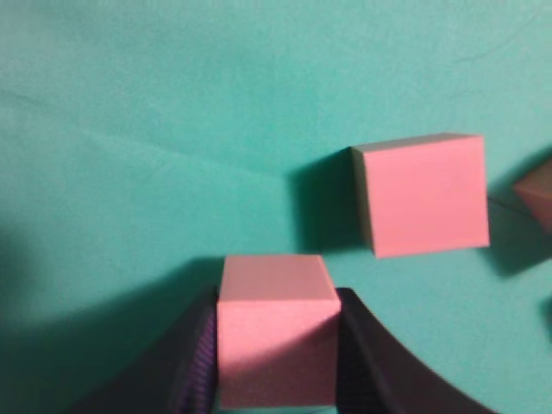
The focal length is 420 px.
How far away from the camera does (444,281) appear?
0.149 m

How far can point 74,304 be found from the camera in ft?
0.519

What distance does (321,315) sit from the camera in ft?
0.333

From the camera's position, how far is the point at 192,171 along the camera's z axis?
0.477ft

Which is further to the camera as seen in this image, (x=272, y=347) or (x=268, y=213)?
(x=268, y=213)

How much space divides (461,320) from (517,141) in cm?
6.4

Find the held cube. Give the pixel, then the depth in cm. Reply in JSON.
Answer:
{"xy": [276, 332], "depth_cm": 10.2}

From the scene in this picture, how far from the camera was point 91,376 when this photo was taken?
6.44 inches

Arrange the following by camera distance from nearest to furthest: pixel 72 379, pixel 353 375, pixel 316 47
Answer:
pixel 353 375
pixel 316 47
pixel 72 379

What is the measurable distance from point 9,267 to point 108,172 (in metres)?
0.054

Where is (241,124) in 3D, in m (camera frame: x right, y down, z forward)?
(-0.012, -0.022, 0.141)

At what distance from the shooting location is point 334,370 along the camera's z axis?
10.4 cm

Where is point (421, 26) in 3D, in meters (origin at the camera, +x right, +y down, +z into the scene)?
(0.044, -0.051, 0.132)

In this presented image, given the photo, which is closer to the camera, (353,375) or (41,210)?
(353,375)

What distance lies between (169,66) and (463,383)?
151mm

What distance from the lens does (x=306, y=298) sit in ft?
0.334

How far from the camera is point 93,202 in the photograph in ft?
0.493

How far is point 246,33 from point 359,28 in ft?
0.117
